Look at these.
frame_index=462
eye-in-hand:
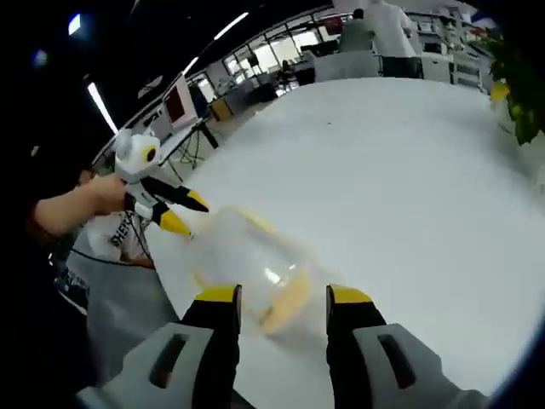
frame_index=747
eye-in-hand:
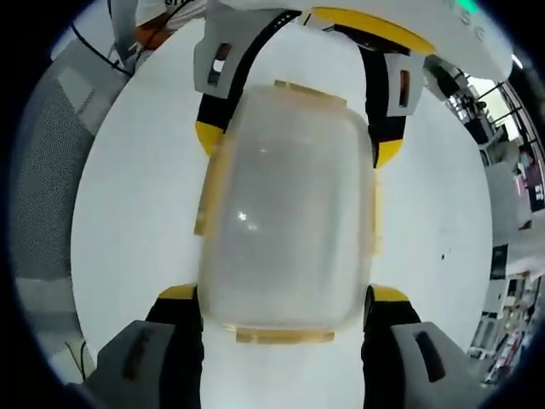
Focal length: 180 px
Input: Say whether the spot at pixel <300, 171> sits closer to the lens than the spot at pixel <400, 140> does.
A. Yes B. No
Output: B
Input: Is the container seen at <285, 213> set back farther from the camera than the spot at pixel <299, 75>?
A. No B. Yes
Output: A
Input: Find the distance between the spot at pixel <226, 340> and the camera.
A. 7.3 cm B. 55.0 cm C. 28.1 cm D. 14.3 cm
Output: D
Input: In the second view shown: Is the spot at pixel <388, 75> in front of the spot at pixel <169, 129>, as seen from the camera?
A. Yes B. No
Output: A
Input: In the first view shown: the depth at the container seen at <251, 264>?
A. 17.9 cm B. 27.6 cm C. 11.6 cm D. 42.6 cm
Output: B
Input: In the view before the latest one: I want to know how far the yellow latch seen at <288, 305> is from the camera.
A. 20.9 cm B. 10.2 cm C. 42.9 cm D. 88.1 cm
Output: A
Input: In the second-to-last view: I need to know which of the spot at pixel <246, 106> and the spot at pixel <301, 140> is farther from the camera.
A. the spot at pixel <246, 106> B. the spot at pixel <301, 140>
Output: A
